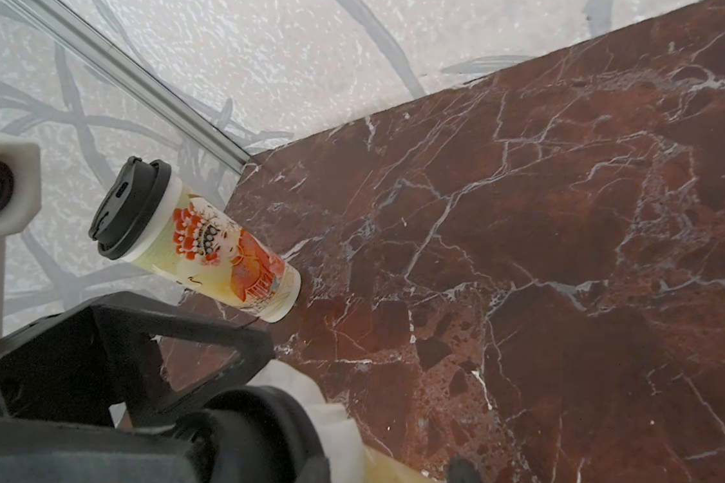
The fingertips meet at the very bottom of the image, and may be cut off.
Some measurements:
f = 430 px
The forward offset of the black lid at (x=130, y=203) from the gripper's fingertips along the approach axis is 25.2 cm.
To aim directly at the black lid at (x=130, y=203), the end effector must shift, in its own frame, down.
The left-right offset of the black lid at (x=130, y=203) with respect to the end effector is 20.4 cm left.
